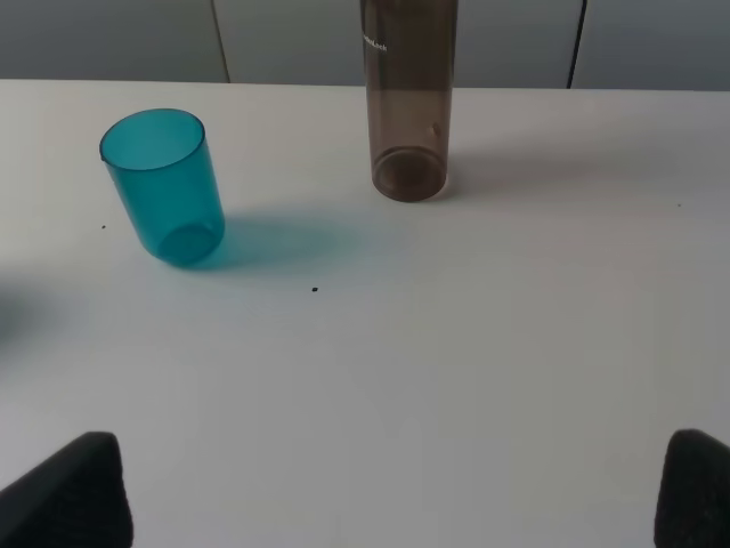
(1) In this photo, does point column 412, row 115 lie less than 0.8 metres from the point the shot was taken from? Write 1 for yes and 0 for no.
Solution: 1
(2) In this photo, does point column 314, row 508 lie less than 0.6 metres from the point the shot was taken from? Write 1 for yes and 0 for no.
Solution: 1
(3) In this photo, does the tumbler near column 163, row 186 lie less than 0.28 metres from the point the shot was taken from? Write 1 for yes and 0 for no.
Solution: 0
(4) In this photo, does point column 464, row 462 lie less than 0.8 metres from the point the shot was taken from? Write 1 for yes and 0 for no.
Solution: 1
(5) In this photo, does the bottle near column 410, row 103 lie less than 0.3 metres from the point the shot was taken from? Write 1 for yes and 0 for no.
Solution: 0
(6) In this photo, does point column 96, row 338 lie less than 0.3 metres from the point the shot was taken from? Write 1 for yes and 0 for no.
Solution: 0
